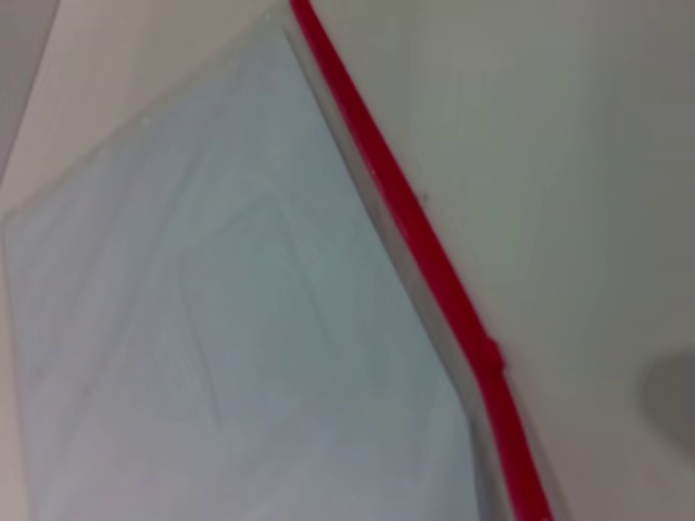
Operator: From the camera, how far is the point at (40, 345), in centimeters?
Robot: 32.0
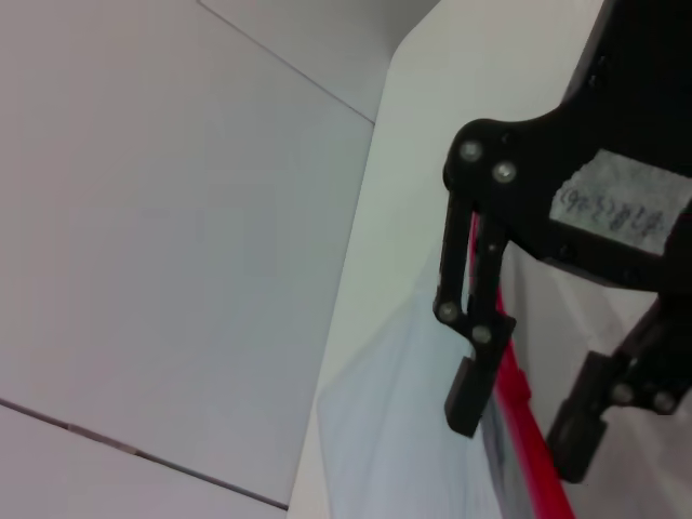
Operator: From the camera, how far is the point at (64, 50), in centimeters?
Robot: 41.6
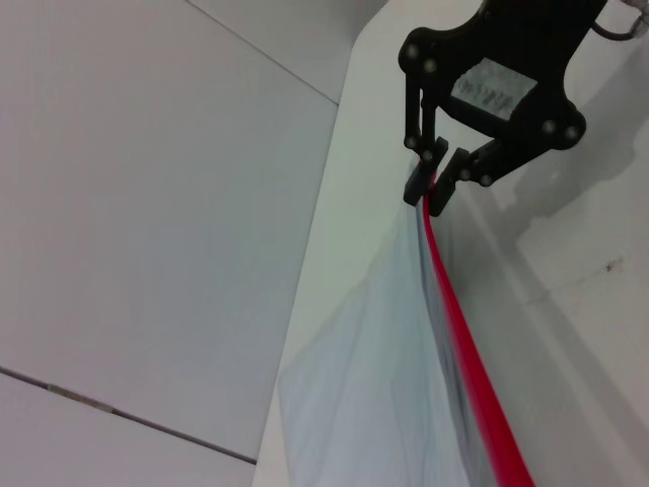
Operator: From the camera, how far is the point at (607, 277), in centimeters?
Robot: 24.7
